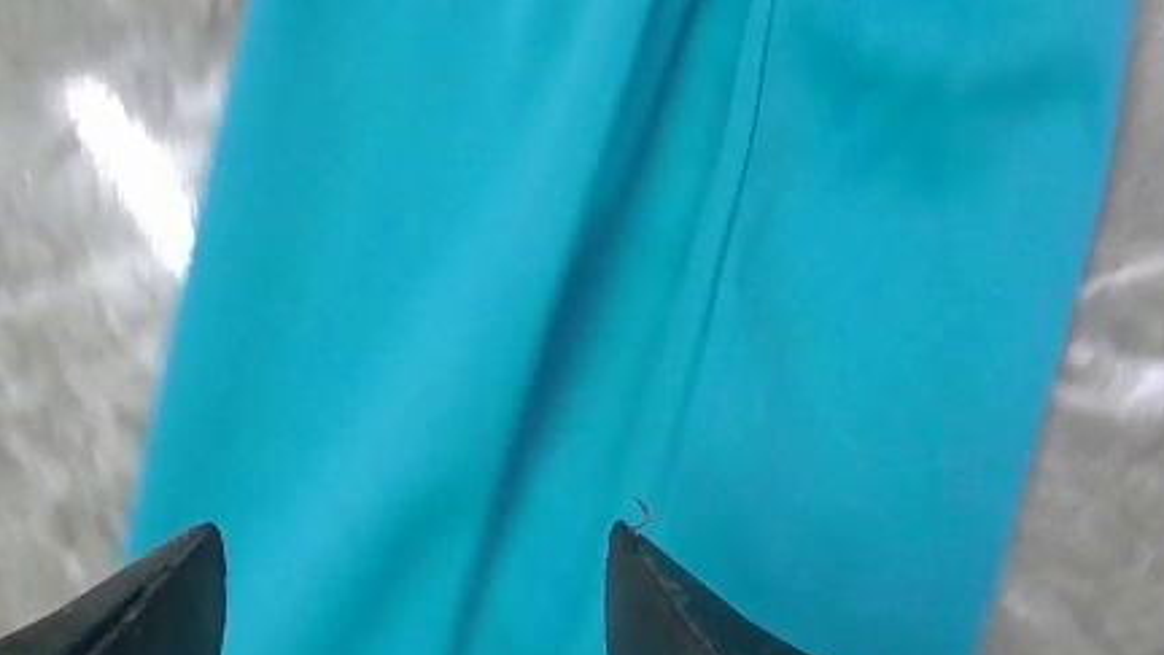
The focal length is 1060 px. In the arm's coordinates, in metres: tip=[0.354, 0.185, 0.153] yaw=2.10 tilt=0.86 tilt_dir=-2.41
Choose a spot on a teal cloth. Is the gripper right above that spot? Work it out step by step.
Teal cloth: at (669, 133)
Spot straight below the gripper: (546, 474)
Offset right in the image ≈ 0.031 m
Offset up in the image ≈ 0.087 m
Image right, in the arm's axes = (cos(yaw), sin(yaw)) = (cos(2.10), sin(2.10)) = (-0.505, 0.863)
Image up, in the arm's axes = (-sin(yaw), cos(yaw)) = (-0.863, -0.505)
Move = offset right · image right + offset up · image up = 0.031 · (-0.505, 0.863) + 0.087 · (-0.863, -0.505) = (-0.091, -0.017) m
New position = tip + move = (0.354, 0.185) + (-0.091, -0.017) = (0.263, 0.168) m
Length of the move = √((-0.091)² + (-0.017)²) = 0.093 m
Lined up (within 0.02 m)? 0.093 ≥ 0.02, so no
